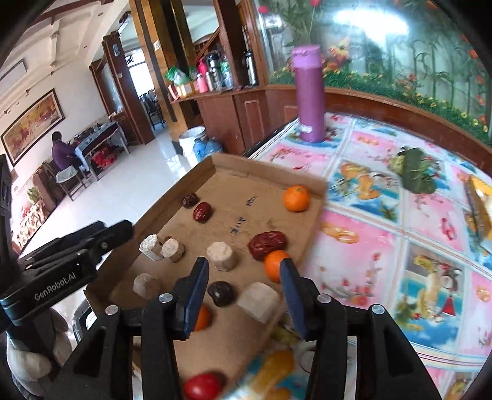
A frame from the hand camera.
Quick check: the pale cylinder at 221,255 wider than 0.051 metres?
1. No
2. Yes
1.
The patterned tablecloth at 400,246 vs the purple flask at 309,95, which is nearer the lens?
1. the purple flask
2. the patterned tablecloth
2.
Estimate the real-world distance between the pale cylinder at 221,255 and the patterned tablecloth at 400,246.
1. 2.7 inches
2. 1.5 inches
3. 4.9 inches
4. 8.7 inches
4.
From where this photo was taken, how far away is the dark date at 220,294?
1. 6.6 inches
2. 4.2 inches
1.
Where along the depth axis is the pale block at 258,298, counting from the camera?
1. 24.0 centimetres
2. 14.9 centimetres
2.
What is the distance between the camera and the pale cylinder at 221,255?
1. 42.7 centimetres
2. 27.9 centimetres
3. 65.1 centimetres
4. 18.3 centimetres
4.
